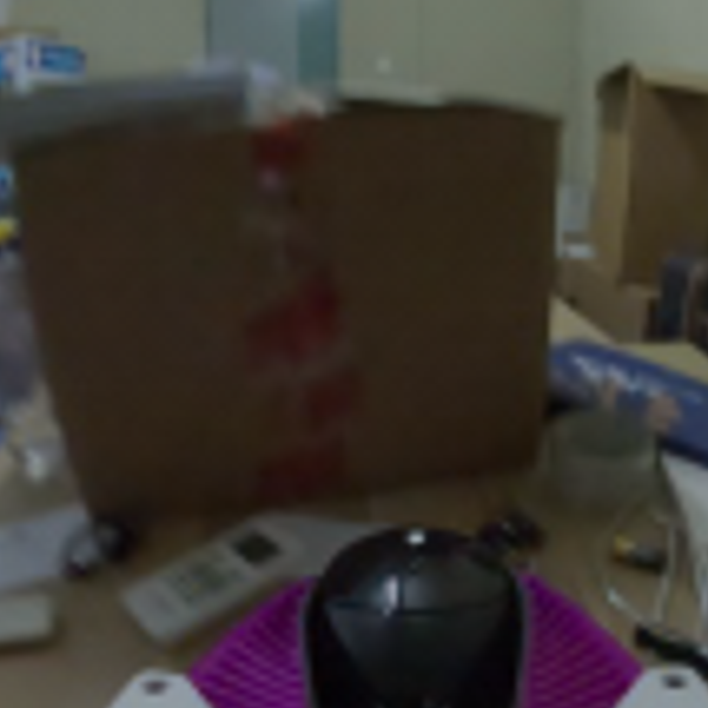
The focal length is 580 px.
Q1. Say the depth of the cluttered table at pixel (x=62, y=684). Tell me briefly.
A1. The cluttered table at pixel (x=62, y=684) appears at a camera distance of 29.3 cm.

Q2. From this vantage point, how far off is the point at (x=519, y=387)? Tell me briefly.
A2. Along the camera's viewing axis, the point at (x=519, y=387) is 48.3 cm out.

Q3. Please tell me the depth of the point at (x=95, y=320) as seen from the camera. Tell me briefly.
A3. The point at (x=95, y=320) appears at a camera distance of 39.4 cm.

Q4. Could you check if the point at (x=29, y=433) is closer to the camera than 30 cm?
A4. no

